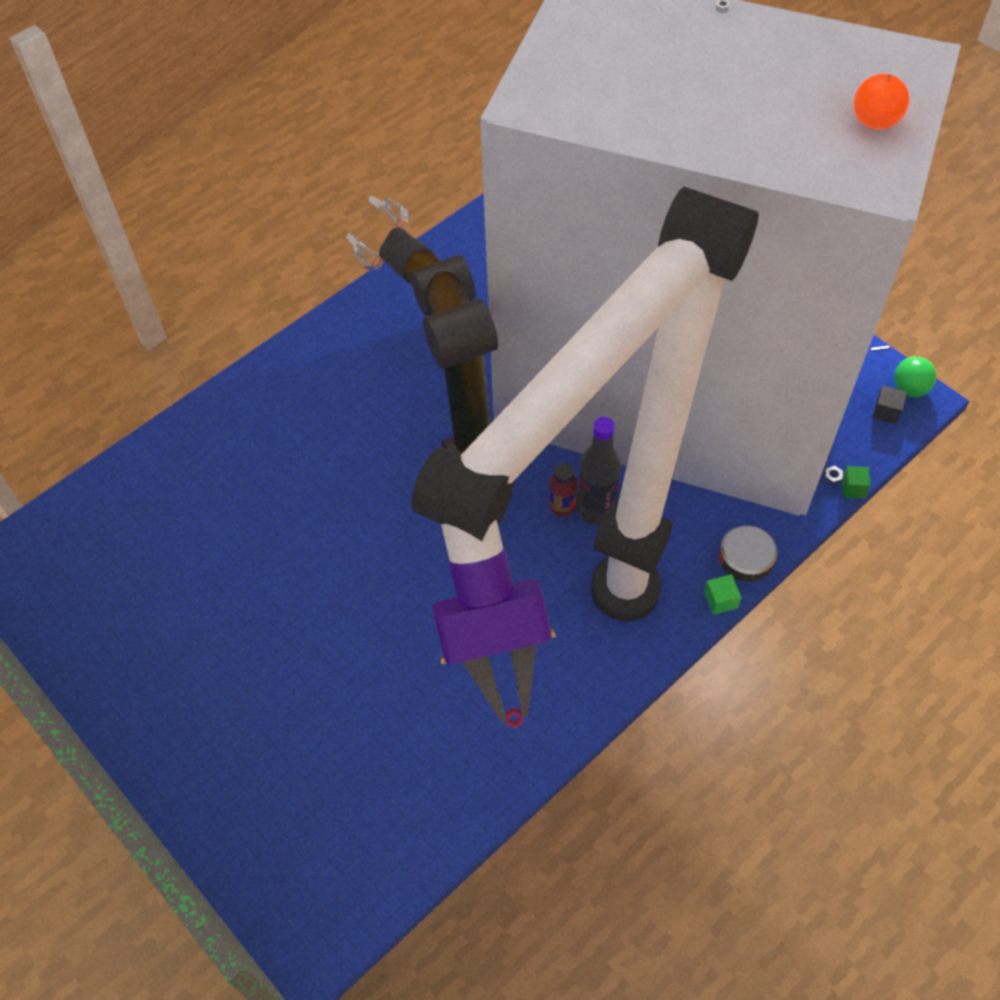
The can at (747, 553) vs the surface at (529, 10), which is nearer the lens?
The can at (747, 553)
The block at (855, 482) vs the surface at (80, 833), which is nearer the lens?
The block at (855, 482)
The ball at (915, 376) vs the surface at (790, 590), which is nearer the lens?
The ball at (915, 376)
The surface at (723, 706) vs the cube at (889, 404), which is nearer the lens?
The cube at (889, 404)
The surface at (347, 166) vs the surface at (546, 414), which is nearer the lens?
The surface at (546, 414)
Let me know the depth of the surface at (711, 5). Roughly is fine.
1.6 metres
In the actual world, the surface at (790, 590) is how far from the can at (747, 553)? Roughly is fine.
1.1 metres
